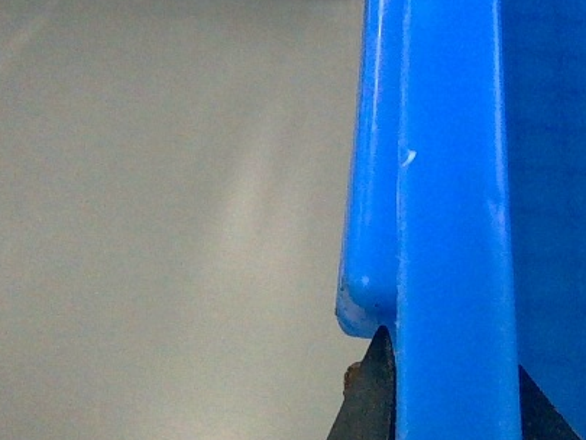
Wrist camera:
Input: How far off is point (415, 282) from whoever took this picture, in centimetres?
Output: Roughly 7.2 centimetres.
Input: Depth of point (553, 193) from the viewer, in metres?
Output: Roughly 0.247 metres.
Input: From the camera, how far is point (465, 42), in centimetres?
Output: Roughly 8.3 centimetres.
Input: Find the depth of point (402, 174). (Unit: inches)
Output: Roughly 3.0 inches.
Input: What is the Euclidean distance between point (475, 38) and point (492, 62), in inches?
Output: Roughly 0.2 inches.
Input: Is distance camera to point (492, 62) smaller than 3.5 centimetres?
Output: No.
